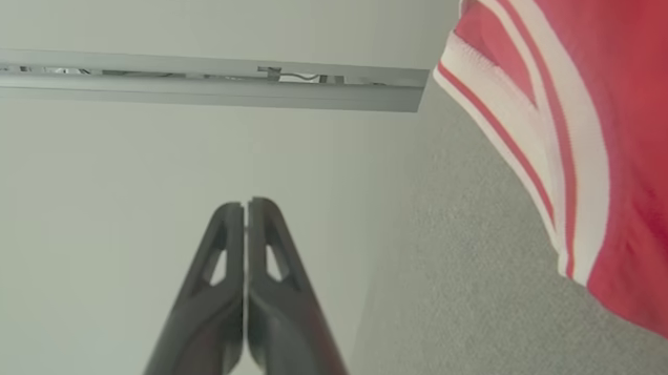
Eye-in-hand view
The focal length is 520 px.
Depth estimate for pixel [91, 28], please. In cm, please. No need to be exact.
Roughly 70 cm.

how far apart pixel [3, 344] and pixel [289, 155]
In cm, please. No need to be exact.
Roughly 92 cm.

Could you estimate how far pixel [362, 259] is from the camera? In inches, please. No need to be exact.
Roughly 41 in.

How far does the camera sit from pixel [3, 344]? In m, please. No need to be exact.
Roughly 1.18 m.

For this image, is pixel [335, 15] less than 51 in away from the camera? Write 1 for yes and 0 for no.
1

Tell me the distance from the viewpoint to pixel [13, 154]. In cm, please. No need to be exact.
Roughly 82 cm.

